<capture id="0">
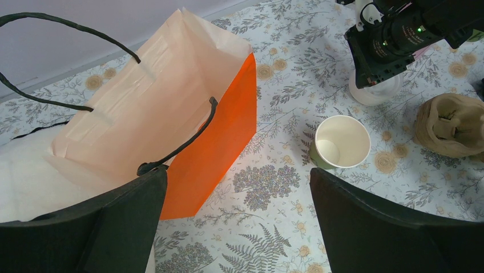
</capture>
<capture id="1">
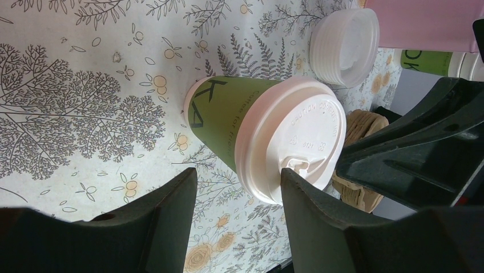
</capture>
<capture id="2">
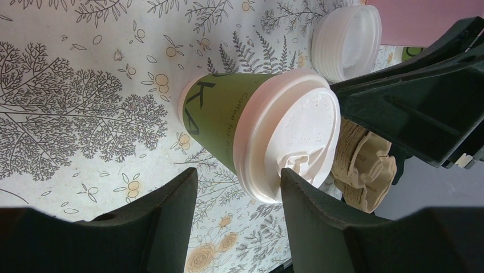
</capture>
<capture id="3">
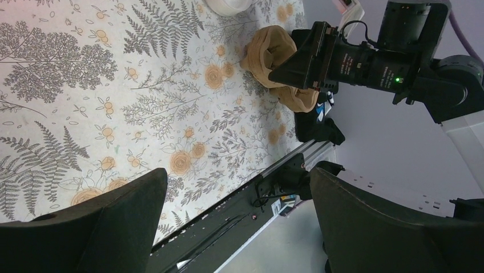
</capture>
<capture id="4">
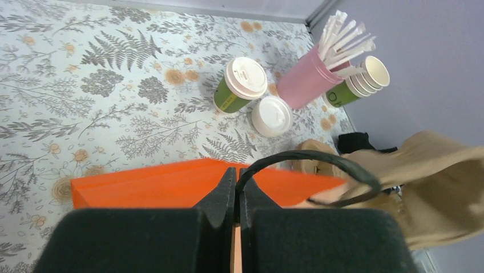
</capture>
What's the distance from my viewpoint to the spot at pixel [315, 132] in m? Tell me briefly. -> 0.670 m.
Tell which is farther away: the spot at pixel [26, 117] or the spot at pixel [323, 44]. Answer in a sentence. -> The spot at pixel [323, 44] is more distant.
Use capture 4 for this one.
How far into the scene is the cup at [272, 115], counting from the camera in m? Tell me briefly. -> About 0.564 m from the camera.
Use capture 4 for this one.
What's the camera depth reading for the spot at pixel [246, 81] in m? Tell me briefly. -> About 0.455 m from the camera.
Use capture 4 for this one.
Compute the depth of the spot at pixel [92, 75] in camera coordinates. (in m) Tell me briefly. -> About 0.449 m from the camera.
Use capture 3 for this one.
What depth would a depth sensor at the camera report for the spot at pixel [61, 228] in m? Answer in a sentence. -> I'd estimate 0.062 m.
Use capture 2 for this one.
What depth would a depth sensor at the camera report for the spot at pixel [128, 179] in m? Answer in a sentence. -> The camera is 0.212 m from the spot at pixel [128, 179].
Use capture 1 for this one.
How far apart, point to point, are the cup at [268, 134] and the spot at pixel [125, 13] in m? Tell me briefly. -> Roughly 0.138 m in a straight line.
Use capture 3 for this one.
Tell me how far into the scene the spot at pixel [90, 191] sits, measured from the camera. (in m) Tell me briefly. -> Estimated at 0.328 m.
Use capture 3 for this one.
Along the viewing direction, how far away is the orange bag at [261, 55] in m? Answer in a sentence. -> I'd estimate 0.446 m.
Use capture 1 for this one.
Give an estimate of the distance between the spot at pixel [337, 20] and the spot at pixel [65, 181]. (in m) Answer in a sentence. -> It's about 0.312 m.
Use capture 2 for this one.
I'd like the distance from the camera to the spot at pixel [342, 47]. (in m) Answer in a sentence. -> I'd say 0.272 m.
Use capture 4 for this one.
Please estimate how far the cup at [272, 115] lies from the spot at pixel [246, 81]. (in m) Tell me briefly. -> Close to 0.136 m.
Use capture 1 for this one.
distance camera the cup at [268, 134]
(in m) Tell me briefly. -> Roughly 0.133 m from the viewpoint.
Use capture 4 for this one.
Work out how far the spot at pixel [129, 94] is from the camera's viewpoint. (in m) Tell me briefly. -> Roughly 0.469 m from the viewpoint.
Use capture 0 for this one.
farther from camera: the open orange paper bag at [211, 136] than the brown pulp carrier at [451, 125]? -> nope
